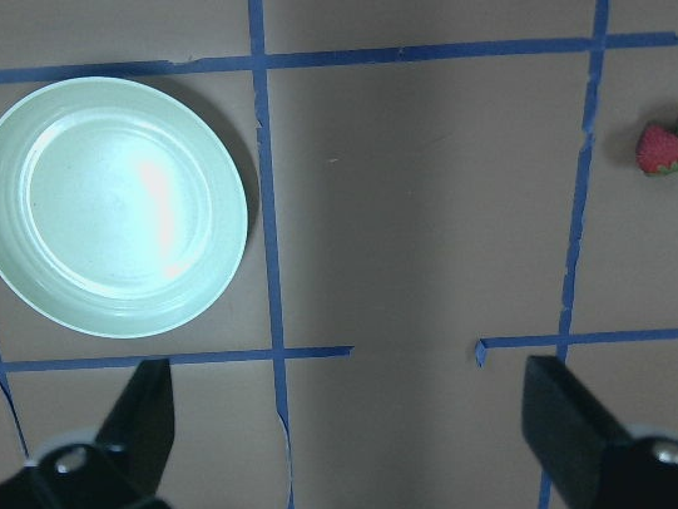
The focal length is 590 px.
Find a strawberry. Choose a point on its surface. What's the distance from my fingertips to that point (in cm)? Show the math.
Where the fingertips would meet: pixel (346, 371), depth ≈ 15.9 cm
Strawberry: pixel (661, 152), depth ≈ 41.0 cm
Forward = object depth - fingertip depth = 41.0 - 15.9 = 25.1 cm
Right of the fingertips ≈ 23.9 cm
Down from the fingertips ≈ -9.3 cm
Straight-line distance = √(forward² + right² + down²) = √(25.1² + 23.9² + (-9.3)²) = 35.9 cm
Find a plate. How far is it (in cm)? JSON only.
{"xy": [112, 204], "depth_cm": 44.0}
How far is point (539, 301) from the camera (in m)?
0.475
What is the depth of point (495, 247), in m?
0.459
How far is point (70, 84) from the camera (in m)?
0.394
